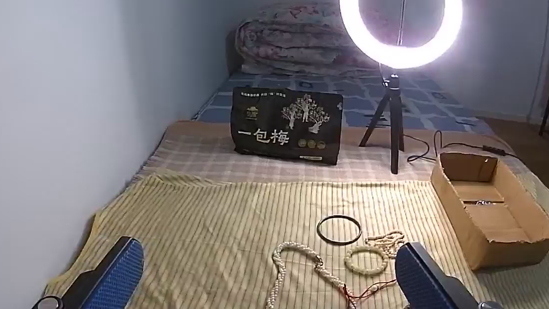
The physical width of the black printed bag comes out to 145 millimetres.
Going straight from the tripod at pixel column 389, row 75 to the black printed bag at pixel column 274, row 122 covers 266 millimetres.
Relative to the camera, the black printed bag sits at a depth of 642 millimetres.
The true length of the black printed bag, not its pixel size, is 235 millimetres.
